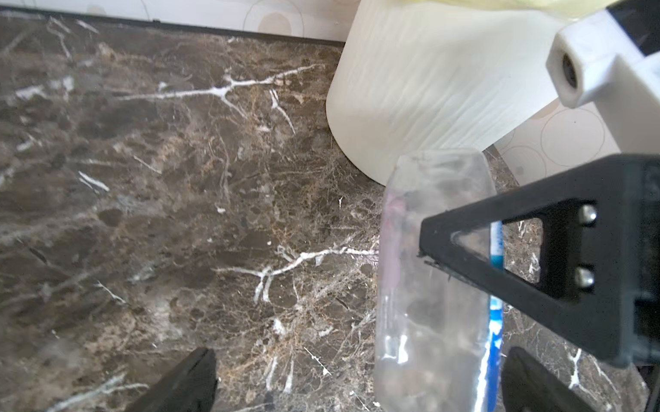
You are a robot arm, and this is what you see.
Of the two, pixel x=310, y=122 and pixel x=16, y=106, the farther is pixel x=310, y=122.
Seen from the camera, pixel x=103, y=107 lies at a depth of 30.7 centimeters.
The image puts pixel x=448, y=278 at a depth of 13.2 centimeters.
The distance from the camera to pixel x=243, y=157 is 33.9 centimeters.
